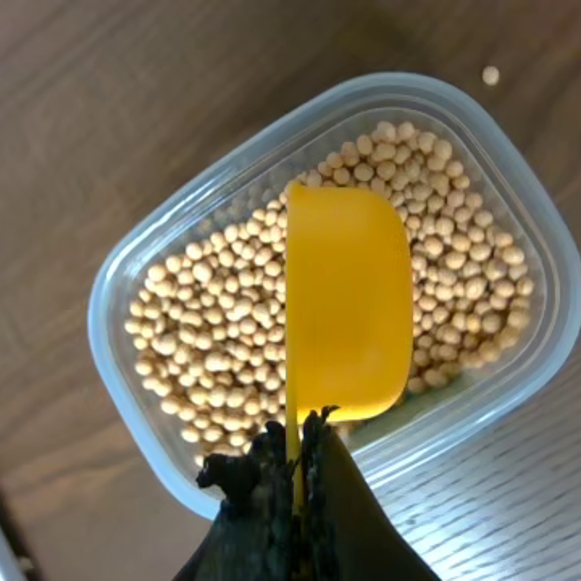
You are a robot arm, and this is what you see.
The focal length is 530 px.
Input: The yellow scoop — real length?
Options: 5 cm | 8 cm
Output: 5 cm
